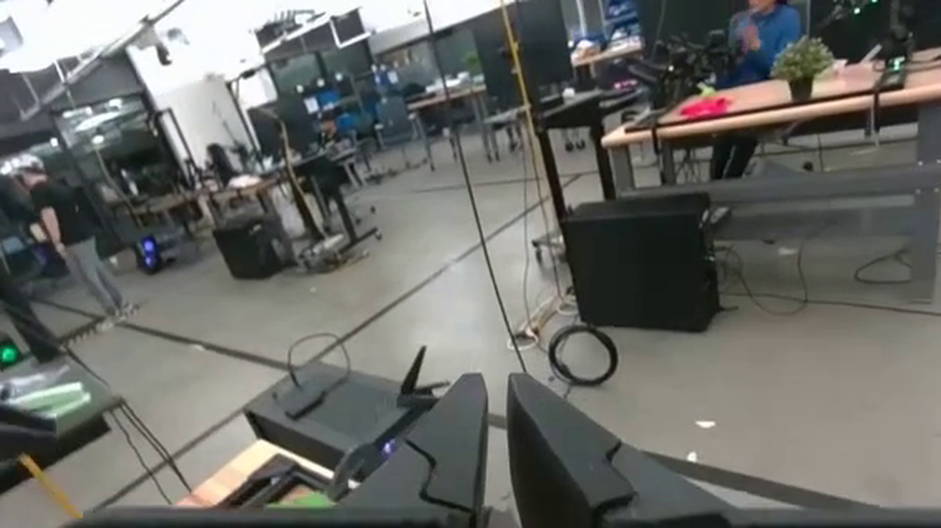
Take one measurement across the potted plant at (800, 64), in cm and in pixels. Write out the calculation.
Actual size ≈ 15.1 cm
Endpoints: (785, 48), (813, 77)
Size in pixels = √((813 - 785)² + (77 - 48)²) = 40 px
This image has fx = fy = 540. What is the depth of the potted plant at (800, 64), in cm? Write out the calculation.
Distance = focal length · actual size / size in pixels = 540 · 15.1 / 40 = 203.8 cm
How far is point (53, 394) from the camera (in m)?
0.983
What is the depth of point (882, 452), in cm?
159.3
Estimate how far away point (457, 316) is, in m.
3.333
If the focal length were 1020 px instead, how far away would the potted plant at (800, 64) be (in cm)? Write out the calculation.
Distance = focal length · actual size / size in pixels = 1020 · 15.1 / 40 = 385.1 cm
